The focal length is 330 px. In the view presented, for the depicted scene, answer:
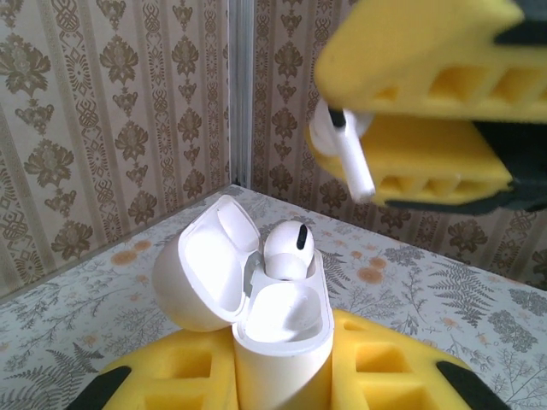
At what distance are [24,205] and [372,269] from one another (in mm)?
546

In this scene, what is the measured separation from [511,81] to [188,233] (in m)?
0.076

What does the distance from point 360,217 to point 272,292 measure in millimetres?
694

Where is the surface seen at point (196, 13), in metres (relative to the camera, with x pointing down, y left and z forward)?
(-0.366, 0.153, 0.628)

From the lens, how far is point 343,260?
1.912ft

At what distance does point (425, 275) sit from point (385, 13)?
558 mm

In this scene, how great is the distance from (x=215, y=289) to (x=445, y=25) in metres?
0.067

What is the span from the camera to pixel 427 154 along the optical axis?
0.101 meters

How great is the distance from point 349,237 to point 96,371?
1.497 ft

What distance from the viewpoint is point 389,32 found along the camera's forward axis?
0.069 metres

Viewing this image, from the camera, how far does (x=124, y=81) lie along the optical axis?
1.809ft

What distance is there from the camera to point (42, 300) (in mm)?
462

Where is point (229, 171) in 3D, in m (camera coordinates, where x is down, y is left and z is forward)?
(-0.089, 0.122, 0.867)

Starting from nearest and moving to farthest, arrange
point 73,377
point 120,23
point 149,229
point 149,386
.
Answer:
1. point 149,386
2. point 73,377
3. point 120,23
4. point 149,229

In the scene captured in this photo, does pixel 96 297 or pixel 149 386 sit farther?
pixel 96 297

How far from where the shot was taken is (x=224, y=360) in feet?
0.208

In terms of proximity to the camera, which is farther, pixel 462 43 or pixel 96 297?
pixel 96 297

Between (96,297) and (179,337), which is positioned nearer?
(179,337)

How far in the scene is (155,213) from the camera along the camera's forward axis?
0.696 m

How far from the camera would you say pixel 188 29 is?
2.053 feet

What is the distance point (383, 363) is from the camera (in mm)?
68

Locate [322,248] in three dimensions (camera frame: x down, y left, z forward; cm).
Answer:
(7.9, -8.4, 60.8)

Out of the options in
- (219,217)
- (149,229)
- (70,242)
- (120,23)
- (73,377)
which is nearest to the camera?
(219,217)
